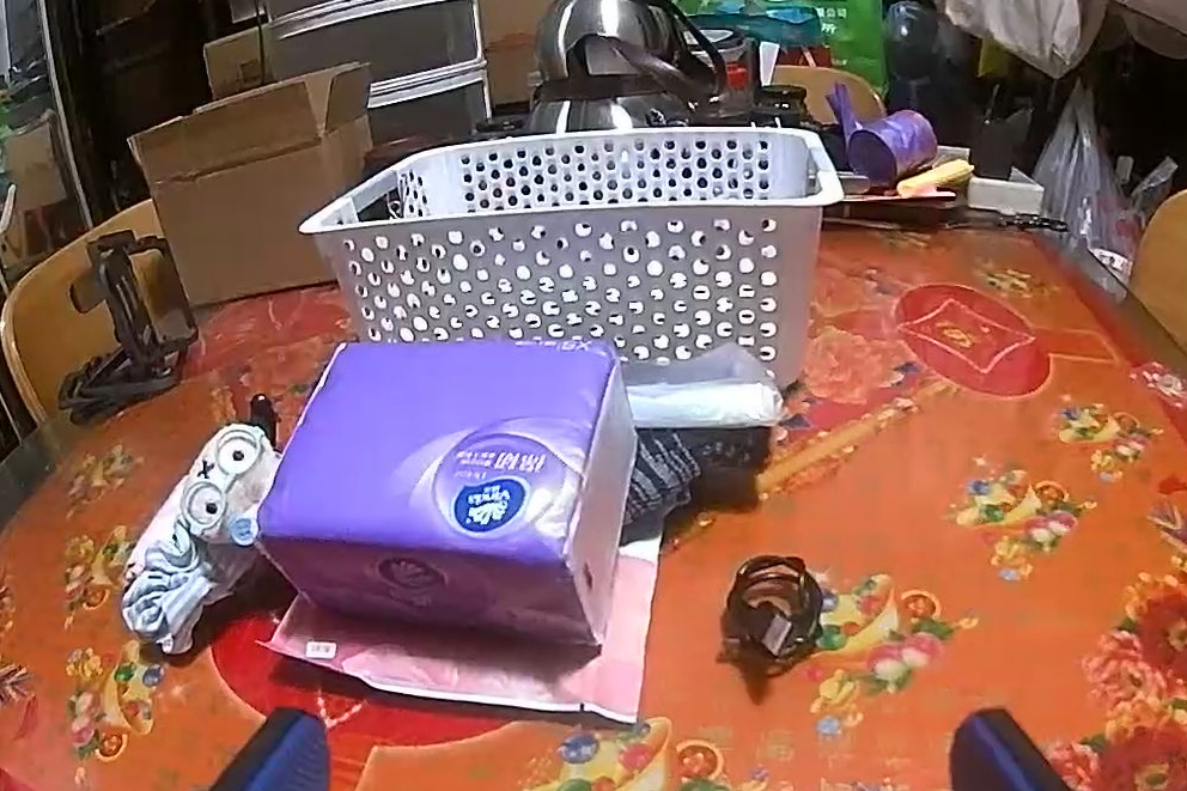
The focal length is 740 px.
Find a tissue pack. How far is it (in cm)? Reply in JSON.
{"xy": [452, 482], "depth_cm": 23.1}
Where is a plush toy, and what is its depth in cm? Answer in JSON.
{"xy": [193, 553], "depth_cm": 28.3}
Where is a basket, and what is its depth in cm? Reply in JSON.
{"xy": [671, 245], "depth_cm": 35.1}
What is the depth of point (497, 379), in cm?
25.9
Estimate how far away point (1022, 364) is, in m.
0.443
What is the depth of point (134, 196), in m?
0.911
